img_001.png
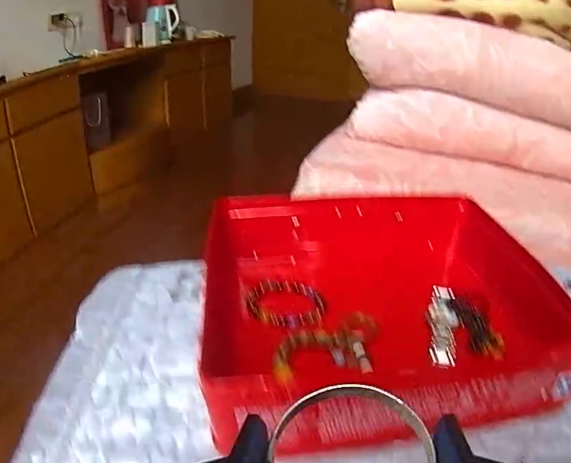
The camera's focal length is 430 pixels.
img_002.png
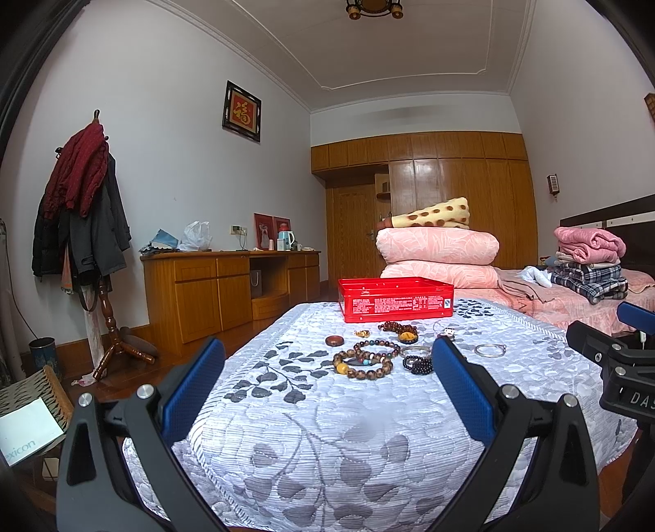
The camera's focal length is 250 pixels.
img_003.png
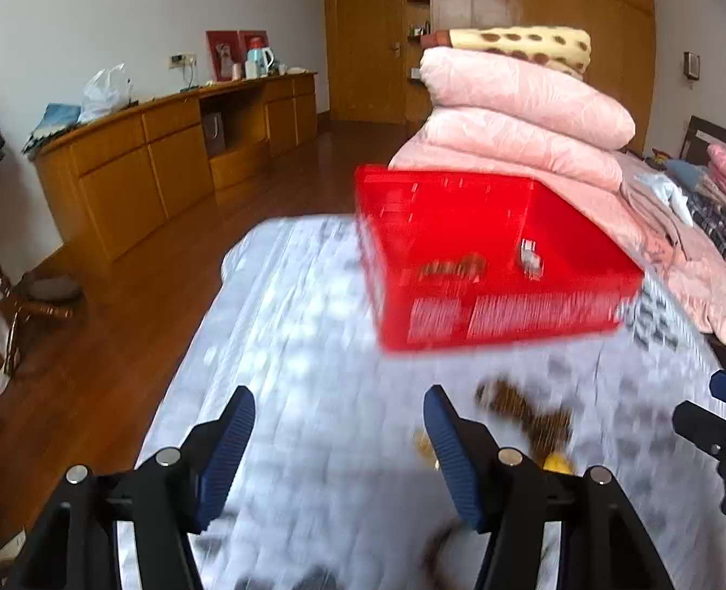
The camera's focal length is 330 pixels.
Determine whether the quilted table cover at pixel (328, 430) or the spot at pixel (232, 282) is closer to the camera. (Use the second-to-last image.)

quilted table cover at pixel (328, 430)

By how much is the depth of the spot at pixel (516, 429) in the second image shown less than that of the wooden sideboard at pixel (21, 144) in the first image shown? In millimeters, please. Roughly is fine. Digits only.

1291

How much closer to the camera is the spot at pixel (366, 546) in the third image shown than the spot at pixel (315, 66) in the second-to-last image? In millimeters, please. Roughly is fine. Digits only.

2672

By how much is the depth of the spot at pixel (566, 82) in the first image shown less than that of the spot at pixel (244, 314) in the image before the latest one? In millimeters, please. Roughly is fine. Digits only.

1268

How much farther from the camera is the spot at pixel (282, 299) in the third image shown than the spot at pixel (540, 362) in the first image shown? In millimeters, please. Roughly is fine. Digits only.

76

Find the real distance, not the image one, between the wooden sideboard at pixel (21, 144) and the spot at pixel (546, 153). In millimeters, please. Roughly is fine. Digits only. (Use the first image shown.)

1610

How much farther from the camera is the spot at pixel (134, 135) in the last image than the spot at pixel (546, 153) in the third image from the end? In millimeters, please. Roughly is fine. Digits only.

256

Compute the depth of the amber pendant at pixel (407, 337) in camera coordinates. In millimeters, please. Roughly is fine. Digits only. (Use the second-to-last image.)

380

